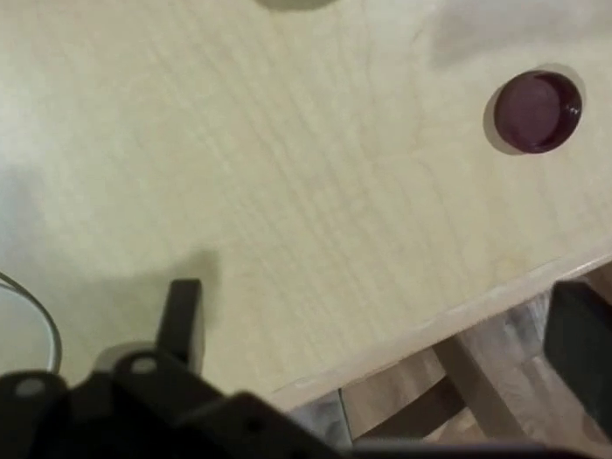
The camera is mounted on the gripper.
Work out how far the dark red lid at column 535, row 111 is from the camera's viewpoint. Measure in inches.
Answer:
13 inches, roughly.
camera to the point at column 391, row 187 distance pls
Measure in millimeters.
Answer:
Its depth is about 341 millimeters.
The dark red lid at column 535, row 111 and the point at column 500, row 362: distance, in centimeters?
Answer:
Somewhere around 107 centimeters.
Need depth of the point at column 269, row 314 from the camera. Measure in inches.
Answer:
About 14 inches from the camera.
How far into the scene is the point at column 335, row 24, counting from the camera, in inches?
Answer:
About 12 inches.
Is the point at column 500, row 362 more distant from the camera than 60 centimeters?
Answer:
Yes.
